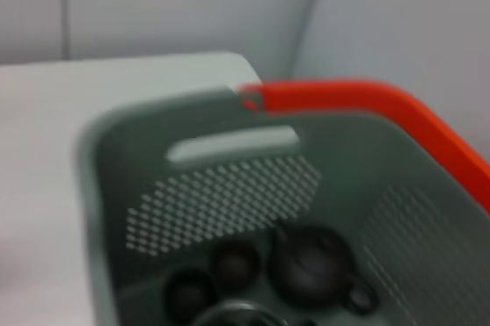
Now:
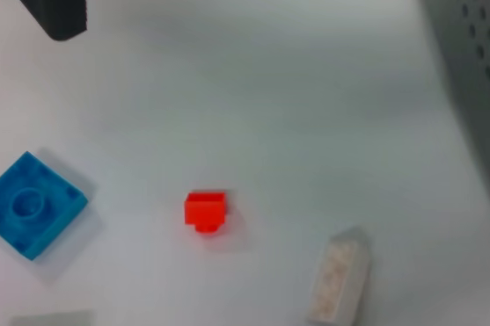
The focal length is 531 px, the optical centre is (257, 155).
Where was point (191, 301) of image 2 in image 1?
out of view
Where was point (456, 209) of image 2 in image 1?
out of view
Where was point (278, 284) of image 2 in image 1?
out of view
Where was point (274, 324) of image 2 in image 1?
out of view
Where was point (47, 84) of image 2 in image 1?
out of view
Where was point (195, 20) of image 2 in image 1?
out of view
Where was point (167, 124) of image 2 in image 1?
out of view
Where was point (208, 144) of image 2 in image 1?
out of view
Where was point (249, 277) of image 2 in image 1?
out of view
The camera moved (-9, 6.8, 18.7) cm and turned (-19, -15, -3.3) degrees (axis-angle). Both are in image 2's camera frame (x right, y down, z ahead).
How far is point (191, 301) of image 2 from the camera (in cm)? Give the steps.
Same point in image 1: out of view, so can't triangulate
Depth ≈ 20.3 cm
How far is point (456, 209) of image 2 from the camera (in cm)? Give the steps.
Same point in image 1: out of view, so can't triangulate
Depth ≈ 22.0 cm
